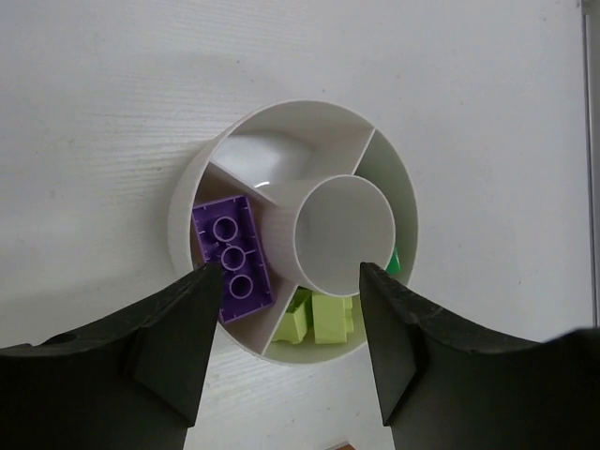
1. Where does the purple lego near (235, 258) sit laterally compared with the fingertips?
3.0 centimetres left
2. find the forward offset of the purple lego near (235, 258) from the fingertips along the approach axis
approximately 3.3 centimetres
